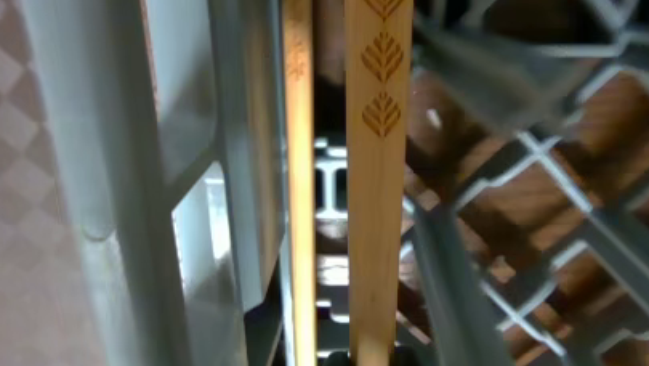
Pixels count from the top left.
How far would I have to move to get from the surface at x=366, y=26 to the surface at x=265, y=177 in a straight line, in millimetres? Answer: The Euclidean distance from the surface at x=366, y=26 to the surface at x=265, y=177 measures 65 millimetres.
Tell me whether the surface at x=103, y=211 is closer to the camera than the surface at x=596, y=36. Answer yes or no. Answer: Yes
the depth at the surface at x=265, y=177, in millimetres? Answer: The surface at x=265, y=177 sits 125 millimetres from the camera.
